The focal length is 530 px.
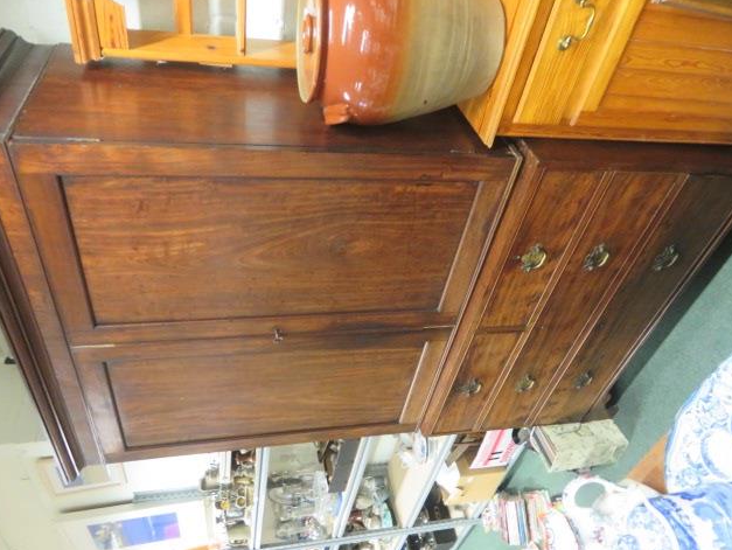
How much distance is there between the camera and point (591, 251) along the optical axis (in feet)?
2.68

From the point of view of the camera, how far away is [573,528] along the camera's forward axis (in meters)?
1.06

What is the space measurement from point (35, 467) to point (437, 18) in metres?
1.48

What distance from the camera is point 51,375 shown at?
778mm

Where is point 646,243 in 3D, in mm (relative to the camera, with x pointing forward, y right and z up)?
(834, 444, 50)

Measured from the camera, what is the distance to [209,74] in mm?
752

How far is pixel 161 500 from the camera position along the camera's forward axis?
1.73 meters

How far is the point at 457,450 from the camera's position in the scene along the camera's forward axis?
5.16 feet

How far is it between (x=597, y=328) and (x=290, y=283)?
586mm

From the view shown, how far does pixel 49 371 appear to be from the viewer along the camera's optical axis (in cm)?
77

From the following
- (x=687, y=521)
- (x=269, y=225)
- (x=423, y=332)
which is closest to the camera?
(x=687, y=521)

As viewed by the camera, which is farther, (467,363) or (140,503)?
(140,503)

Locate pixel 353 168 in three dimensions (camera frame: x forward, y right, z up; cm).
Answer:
(65, -2, 13)

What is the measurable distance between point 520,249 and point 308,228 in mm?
315

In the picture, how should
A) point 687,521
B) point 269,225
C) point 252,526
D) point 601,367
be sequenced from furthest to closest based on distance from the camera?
1. point 252,526
2. point 601,367
3. point 269,225
4. point 687,521

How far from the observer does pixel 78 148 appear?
0.56 metres

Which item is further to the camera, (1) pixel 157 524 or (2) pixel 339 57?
(1) pixel 157 524

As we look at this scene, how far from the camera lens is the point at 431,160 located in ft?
2.18

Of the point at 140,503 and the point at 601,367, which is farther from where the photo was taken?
the point at 140,503

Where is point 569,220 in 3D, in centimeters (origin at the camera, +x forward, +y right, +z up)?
(76, 29, 8)

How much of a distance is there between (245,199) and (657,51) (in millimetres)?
545

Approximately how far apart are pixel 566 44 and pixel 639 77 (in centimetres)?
13

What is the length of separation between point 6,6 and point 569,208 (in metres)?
0.89
